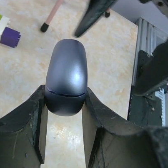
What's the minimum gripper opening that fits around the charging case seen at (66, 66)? 2.7 centimetres
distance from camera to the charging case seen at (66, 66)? 11.2 centimetres
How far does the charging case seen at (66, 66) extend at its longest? 5.4 centimetres
